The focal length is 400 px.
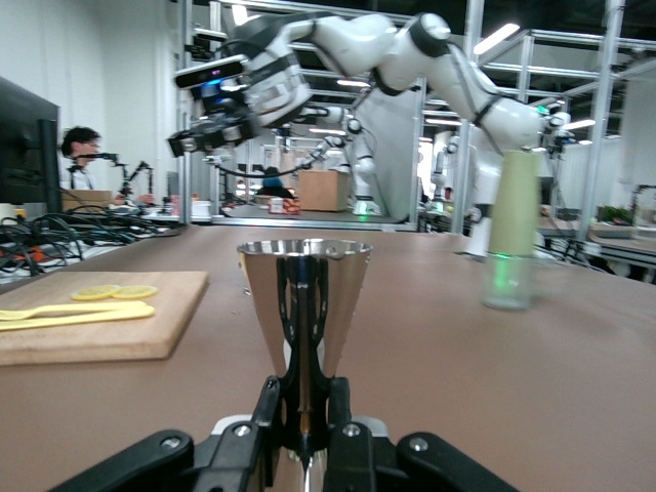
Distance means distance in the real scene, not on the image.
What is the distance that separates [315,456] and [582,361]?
15.46 inches

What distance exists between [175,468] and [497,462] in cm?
21.8

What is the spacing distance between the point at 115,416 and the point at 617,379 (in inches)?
17.08

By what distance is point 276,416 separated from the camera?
0.135 metres

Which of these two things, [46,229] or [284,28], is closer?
[284,28]

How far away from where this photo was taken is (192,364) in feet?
1.202

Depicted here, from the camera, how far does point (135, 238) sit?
1227 millimetres

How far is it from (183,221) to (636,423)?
164.1 centimetres

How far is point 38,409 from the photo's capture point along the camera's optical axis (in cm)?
28.4

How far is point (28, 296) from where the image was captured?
0.494 metres

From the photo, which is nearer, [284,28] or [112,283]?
[112,283]

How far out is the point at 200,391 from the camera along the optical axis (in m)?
0.320

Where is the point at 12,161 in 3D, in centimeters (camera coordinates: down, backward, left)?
(-23.2, -102.5, 82.9)

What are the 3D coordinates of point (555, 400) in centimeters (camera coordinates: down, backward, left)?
(12.5, -32.9, -18.7)

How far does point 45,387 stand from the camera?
314mm

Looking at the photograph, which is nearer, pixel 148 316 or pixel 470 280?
pixel 148 316

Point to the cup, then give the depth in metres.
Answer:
[304, 292], 0.118 metres

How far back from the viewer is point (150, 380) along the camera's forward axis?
1.090 ft
